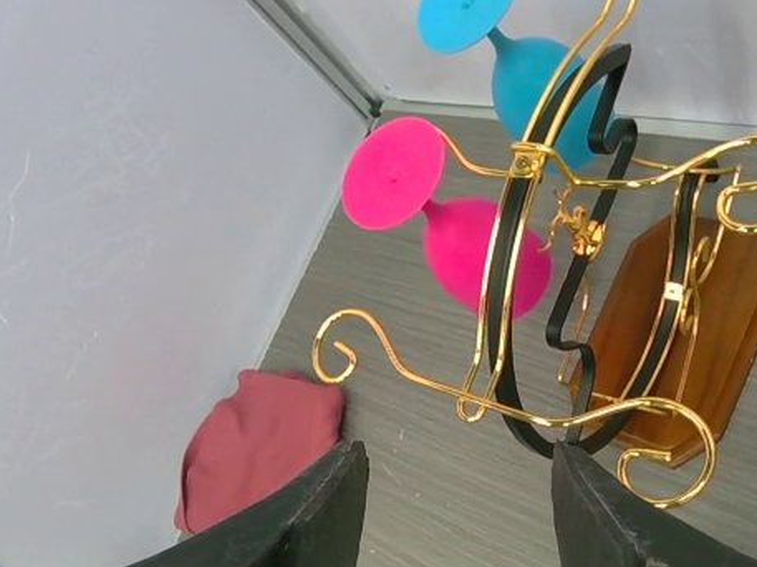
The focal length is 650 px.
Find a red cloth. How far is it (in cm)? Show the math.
Location: (267, 431)
Endpoints: (182, 492), (319, 384)
Span in pixels = sqrt((319 - 182)^2 + (492 - 384)^2) = 174 px
Real span: about 20.4 cm
Distance from the camera = focal length * real span / span in pixels = 650 * 20.4 / 174 = 76.2 cm
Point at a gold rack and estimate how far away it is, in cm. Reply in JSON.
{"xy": [532, 155], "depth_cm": 32.5}
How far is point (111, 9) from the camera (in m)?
0.62
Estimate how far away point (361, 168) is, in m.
0.41
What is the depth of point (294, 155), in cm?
82.3
